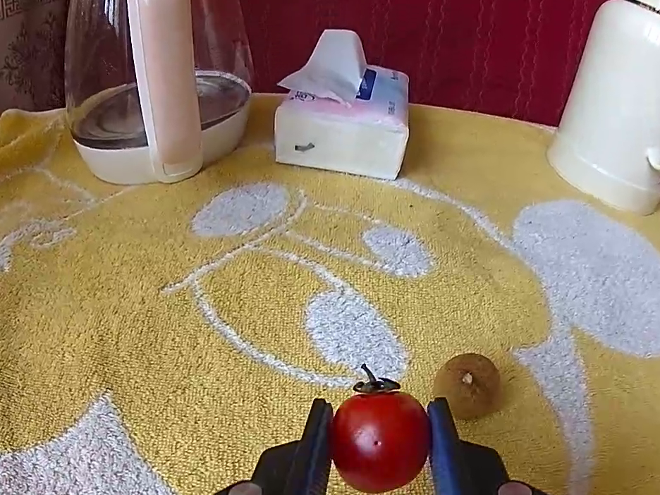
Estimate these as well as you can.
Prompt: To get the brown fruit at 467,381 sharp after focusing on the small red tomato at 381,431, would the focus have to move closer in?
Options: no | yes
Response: no

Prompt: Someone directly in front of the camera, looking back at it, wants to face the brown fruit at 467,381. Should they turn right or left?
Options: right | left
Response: left

